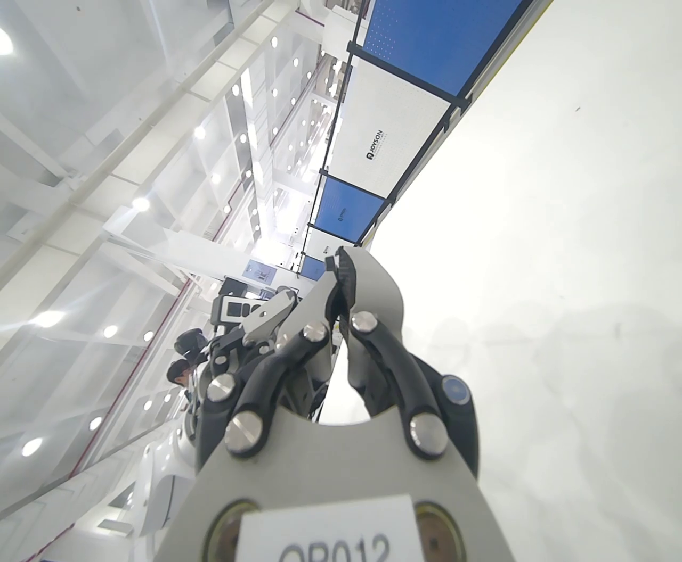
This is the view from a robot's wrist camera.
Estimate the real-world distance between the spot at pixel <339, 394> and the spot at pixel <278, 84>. 957.1 centimeters
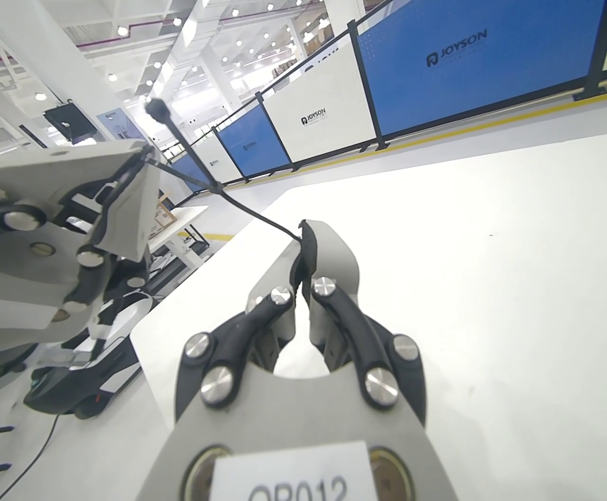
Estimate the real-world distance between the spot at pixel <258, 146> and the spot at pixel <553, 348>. 350.3 centimeters
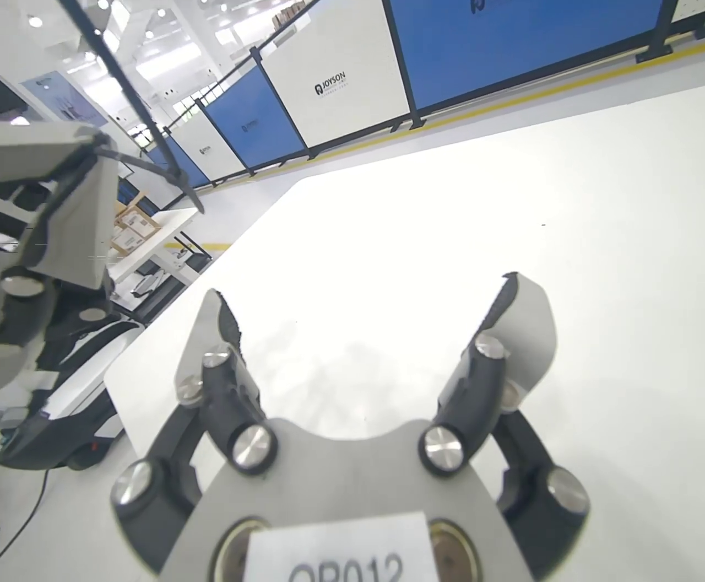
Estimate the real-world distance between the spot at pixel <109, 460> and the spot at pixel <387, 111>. 309.4 centimeters
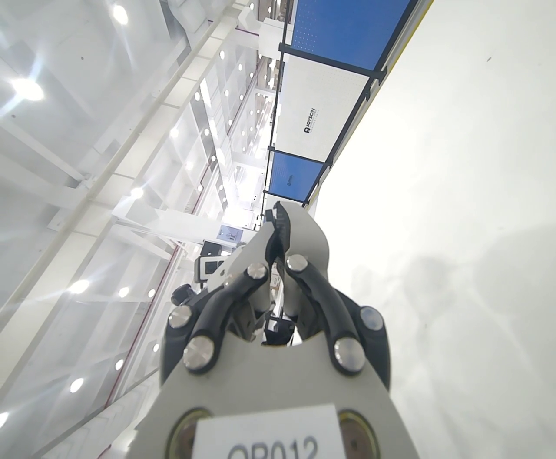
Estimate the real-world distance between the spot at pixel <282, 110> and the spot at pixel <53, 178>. 558.9 centimeters
